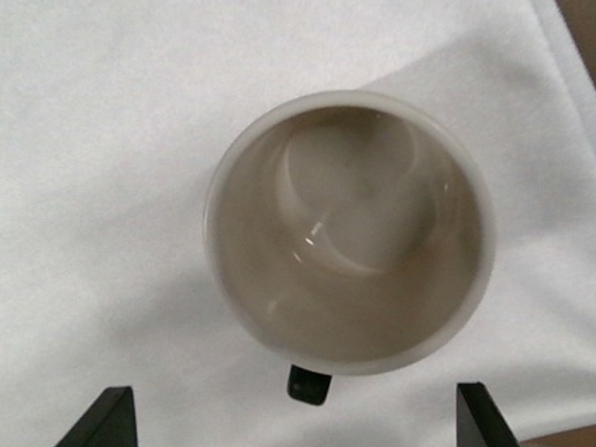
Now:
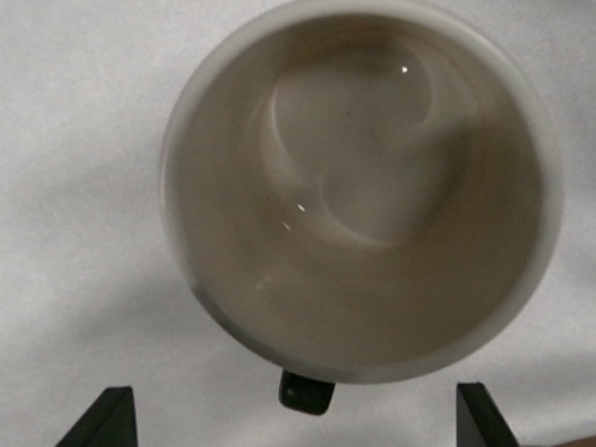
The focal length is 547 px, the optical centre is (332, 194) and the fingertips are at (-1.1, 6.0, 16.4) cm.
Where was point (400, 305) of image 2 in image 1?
[385, 317]
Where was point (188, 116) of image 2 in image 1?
[227, 172]
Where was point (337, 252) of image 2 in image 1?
[336, 276]
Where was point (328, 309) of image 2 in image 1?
[328, 320]
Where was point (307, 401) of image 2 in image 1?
[310, 393]
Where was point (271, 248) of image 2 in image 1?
[284, 274]
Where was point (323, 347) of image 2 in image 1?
[323, 346]
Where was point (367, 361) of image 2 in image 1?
[355, 356]
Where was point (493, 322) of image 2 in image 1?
[447, 330]
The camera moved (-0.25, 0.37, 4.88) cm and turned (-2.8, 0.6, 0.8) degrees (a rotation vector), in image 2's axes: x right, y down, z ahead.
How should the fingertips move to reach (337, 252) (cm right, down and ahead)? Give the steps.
Match in image 1: (336, 276)
Lens distortion: small
Without the rotation = (336, 276) rotated by (2.8, -0.6, -0.8) degrees = (331, 249)
Shift in x = 331 - 337 = -6 px, too small to triangulate
Depth by eye: about 20.9 cm
Right of the camera = (x - centre x) * depth / focal length = (337 - 332) * 20.9 / 547 = 0.2 cm
Down from the camera = (y - centre y) * depth / focal length = (252 - 194) * 20.9 / 547 = 2.2 cm
Offset = (right, down, depth) - fingertips = (0.2, 2.2, 20.9) - (-1.1, 6.0, 16.4) = (1.3, -3.8, 4.5) cm
Between the fingers? no
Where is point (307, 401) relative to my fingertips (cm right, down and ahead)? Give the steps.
Match in image 1: (310, 393)
Lens distortion: small
Without the rotation = (310, 393) rotated by (2.8, -0.6, -0.8) degrees = (307, 364)
Shift in y = 364 - 401 = -37 px
Pixels from centre = 364 - 194 = 170 px
Depth = (focal length * move down - pixels from centre * move ahead) / shift = (547 * 0.37 - 170 * 4.88) / (-37) = (202.39 - 829.6) / (-37) = -627.21 / (-37) = 17.0 cm
Right of the camera = (x - centre x) * depth / focal length = (307 - 332) * 17.0 / 547 = -0.8 cm
Down from the camera = (y - centre y) * depth / focal length = (401 - 194) * 17.0 / 547 = 6.4 cm
Offset = (right, down, depth) - fingertips = (-0.8, 6.4, 17.0) - (-1.1, 6.0, 16.4) = (0.3, 0.4, 0.6) cm
Between the fingers? maybe
